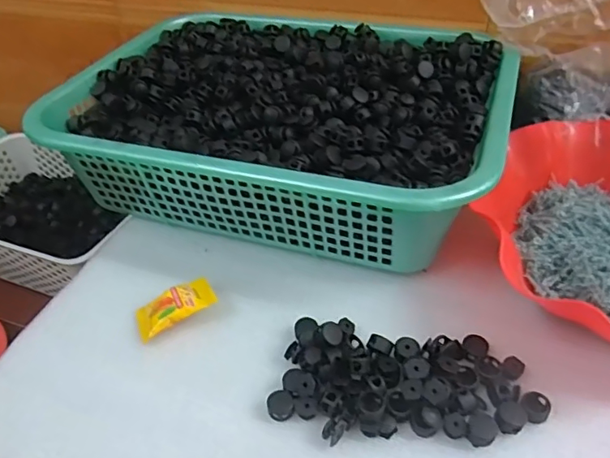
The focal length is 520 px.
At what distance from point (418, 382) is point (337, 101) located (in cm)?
25.6

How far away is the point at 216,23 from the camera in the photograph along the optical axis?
1.889 ft

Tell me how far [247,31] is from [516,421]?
469 millimetres

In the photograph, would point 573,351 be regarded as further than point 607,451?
Yes

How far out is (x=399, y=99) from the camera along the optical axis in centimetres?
46.6

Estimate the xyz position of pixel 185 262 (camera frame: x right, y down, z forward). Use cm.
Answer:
(-10.1, 2.8, 43.6)

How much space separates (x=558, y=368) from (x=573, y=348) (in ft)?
0.065

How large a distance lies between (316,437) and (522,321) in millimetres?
164

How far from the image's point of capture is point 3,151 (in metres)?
0.818

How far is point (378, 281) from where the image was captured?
411 millimetres

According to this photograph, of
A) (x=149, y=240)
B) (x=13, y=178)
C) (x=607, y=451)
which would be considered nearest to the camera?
(x=607, y=451)

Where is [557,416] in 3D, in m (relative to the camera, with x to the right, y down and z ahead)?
(0.153, 0.114, 0.321)

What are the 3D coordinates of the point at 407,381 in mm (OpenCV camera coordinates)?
(63, 94, 325)

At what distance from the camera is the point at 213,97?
49.8 cm

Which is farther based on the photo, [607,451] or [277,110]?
[277,110]

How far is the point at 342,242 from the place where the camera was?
1.313ft

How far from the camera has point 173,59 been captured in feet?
1.823

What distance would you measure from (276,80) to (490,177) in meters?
0.242

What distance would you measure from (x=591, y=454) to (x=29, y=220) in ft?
2.217

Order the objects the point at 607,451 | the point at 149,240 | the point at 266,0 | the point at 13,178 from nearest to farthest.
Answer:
the point at 607,451
the point at 149,240
the point at 266,0
the point at 13,178

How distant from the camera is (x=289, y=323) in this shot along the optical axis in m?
0.382

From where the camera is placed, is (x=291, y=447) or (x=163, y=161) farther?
(x=163, y=161)

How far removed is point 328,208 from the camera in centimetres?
37.3
